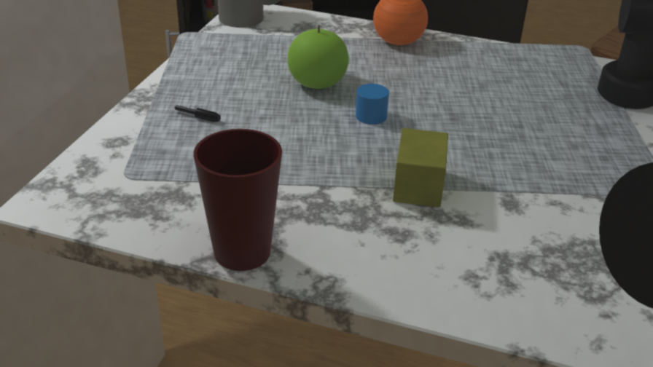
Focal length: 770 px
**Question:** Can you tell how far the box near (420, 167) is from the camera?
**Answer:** 30.4 inches.

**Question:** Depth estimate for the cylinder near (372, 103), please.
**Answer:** 35.9 inches.

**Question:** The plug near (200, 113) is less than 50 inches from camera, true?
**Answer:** Yes.

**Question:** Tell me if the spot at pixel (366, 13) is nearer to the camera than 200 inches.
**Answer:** Yes.

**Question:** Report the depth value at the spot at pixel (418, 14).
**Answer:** 42.0 inches.

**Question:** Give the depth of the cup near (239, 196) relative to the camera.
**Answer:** 25.6 inches.

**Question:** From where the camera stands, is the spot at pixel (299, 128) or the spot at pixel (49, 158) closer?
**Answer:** The spot at pixel (299, 128).

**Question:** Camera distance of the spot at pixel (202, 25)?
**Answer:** 94.6 inches.

